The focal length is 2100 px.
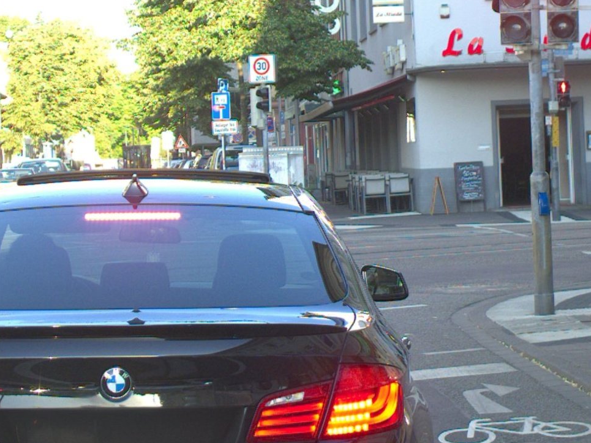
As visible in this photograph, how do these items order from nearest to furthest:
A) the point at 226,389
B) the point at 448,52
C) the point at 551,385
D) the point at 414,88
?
the point at 226,389
the point at 551,385
the point at 448,52
the point at 414,88

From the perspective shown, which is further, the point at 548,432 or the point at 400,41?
the point at 400,41

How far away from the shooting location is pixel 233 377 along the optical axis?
18.4ft

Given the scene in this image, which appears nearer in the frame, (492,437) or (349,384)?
(349,384)

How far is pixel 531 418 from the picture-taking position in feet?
38.3

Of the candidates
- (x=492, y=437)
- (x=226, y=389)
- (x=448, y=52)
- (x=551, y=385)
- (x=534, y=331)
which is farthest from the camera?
(x=448, y=52)

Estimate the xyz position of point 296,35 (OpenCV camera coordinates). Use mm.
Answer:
(21, -4350, 49298)

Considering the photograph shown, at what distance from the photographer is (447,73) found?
46774 millimetres

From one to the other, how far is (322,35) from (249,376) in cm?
4464

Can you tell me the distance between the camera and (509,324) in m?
17.5

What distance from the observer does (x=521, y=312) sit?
1868cm

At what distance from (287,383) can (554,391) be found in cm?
736

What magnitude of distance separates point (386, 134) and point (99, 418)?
55224 millimetres

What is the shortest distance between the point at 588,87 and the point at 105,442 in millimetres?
41886

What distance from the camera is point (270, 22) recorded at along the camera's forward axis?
5041 centimetres

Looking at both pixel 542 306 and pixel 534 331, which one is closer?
pixel 534 331

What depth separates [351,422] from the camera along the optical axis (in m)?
5.68

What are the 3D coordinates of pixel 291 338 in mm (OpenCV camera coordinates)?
(-9, 316, 5692)

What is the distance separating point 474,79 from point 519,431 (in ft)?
118

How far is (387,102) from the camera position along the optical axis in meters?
58.7

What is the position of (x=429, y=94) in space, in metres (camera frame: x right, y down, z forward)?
(3.08, -2.92, 48.54)

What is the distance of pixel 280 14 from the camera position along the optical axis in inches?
1950

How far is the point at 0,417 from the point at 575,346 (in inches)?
415
